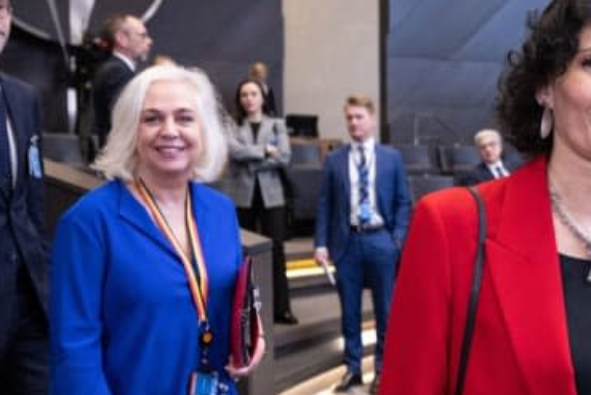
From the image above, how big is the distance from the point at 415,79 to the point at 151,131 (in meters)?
9.42

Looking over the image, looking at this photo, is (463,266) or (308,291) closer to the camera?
(463,266)

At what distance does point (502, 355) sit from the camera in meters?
1.20

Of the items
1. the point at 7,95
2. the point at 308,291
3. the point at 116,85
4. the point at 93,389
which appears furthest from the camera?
the point at 308,291

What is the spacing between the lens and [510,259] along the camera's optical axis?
124 centimetres

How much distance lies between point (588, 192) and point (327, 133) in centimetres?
993

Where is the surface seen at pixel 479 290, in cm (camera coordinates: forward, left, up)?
(123, -25, -13)

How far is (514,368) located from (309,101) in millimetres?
10361

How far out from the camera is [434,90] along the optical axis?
11.2m

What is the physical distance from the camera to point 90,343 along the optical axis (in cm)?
187

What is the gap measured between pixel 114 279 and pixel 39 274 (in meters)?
0.80

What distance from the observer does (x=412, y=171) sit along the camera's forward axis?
361 inches

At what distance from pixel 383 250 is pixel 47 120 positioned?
4496mm

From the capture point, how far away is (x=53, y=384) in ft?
6.21

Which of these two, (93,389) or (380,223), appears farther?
(380,223)

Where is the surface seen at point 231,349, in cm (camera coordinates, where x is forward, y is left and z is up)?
(196, 13, -33)

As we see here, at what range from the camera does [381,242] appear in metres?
5.21

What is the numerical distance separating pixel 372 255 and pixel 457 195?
3914mm

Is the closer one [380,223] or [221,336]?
[221,336]

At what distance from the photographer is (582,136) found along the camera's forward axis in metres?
1.26

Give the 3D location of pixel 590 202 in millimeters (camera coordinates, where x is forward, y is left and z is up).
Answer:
(1300, -437, -6)

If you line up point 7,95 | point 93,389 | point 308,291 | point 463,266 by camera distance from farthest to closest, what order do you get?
point 308,291 > point 7,95 > point 93,389 > point 463,266

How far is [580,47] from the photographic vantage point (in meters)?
1.28
